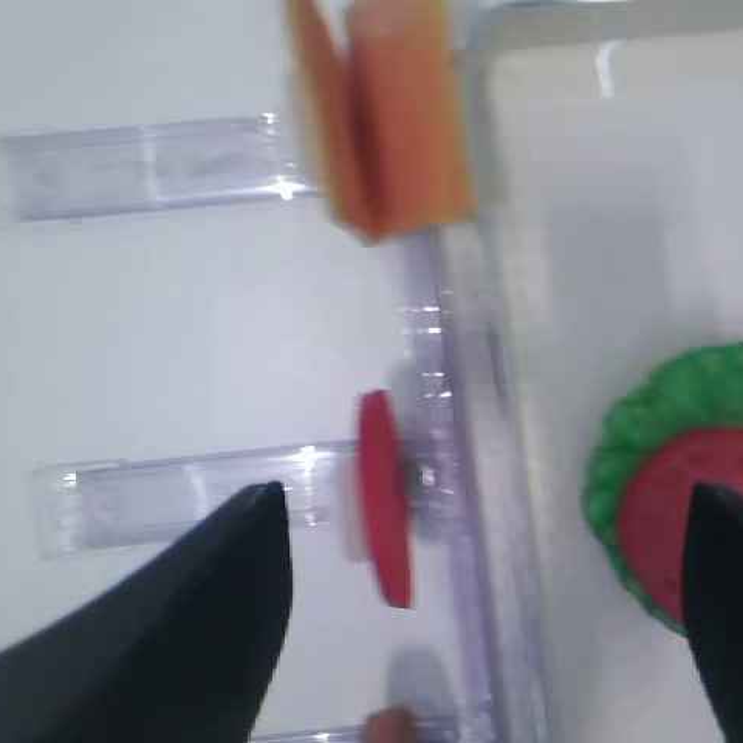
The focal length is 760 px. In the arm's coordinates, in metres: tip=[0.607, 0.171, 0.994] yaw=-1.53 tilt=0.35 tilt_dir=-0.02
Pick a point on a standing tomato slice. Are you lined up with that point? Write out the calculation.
Standing tomato slice: at (384, 520)
Where the gripper would land: (467, 388)
Offset right in the image ≈ -0.028 m
Offset up in the image ≈ -0.035 m
Image right, in the arm's axes = (cos(yaw), sin(yaw)) = (cos(-1.53), sin(-1.53)) = (0.041, -0.999)
Image up, in the arm's axes = (-sin(yaw), cos(yaw)) = (0.999, 0.041)
Move = offset right × image right + offset up × image up = -0.028 × (0.041, -0.999) + (-0.035) × (0.999, 0.041) = (-0.036, 0.027) m
New position = tip + move = (0.607, 0.171) + (-0.036, 0.027) = (0.571, 0.198) m
Distance to move = √((-0.036)² + 0.027²) = 0.045 m
Lined up (within 0.02 m)? 0.045 ≥ 0.02, so no
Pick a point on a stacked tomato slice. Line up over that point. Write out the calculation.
Stacked tomato slice: at (736, 462)
Where the gripper would land: (467, 388)
Offset right in the image ≈ 0.107 m
Offset up in the image ≈ -0.027 m
Image right, in the arm's axes = (cos(yaw), sin(yaw)) = (cos(-1.53), sin(-1.53)) = (0.041, -0.999)
Image up, in the arm's axes = (-sin(yaw), cos(yaw)) = (0.999, 0.041)
Move = offset right × image right + offset up × image up = 0.107 × (0.041, -0.999) + (-0.027) × (0.999, 0.041) = (-0.023, -0.108) m
New position = tip + move = (0.607, 0.171) + (-0.023, -0.108) = (0.584, 0.063) m
Distance to move = √((-0.023)² + (-0.108)²) = 0.110 m
Lined up to begin with (within 0.02 m)? 0.110 ≥ 0.02, so no
